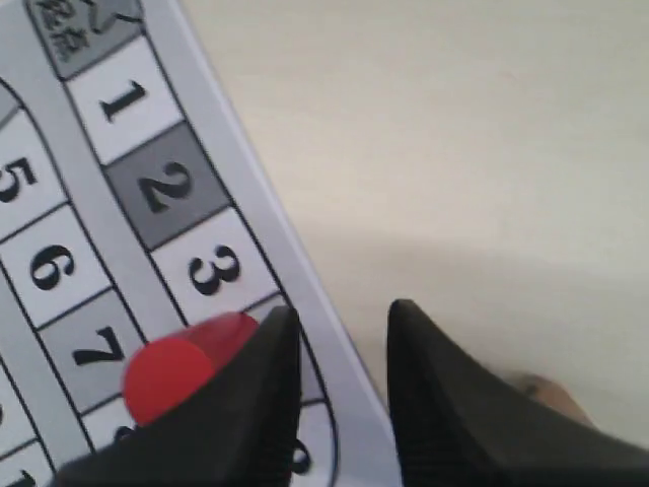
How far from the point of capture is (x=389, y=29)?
0.213m

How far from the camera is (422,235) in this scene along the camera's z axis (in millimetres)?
206

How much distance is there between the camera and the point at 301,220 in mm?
215

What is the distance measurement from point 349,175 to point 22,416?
0.622 feet

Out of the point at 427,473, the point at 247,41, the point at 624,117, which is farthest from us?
the point at 247,41

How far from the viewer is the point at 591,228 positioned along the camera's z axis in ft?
0.639

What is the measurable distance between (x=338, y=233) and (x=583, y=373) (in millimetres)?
109

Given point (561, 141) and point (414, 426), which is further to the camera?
point (561, 141)

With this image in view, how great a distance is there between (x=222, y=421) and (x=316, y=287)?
0.474ft

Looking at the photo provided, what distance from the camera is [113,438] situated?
0.228 meters

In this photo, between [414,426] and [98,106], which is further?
[98,106]

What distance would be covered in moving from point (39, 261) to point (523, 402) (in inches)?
9.12

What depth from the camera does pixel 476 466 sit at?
5.3 cm

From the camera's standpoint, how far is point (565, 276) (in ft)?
0.642

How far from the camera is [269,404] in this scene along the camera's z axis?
77 mm

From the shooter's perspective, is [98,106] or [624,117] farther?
[98,106]

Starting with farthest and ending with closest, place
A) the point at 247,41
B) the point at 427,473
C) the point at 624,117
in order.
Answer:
the point at 247,41
the point at 624,117
the point at 427,473

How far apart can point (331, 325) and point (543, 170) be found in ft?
0.347

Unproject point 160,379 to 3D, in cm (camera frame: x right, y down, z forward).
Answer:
(-5.3, 5.0, 16.3)

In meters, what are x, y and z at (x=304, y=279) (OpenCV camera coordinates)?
(-0.008, 0.024, 0.214)

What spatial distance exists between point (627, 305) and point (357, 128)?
12.6 cm

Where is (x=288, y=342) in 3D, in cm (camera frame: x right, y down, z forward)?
(-0.7, 2.3, 9.9)

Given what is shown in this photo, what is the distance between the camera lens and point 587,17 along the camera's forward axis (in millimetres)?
199
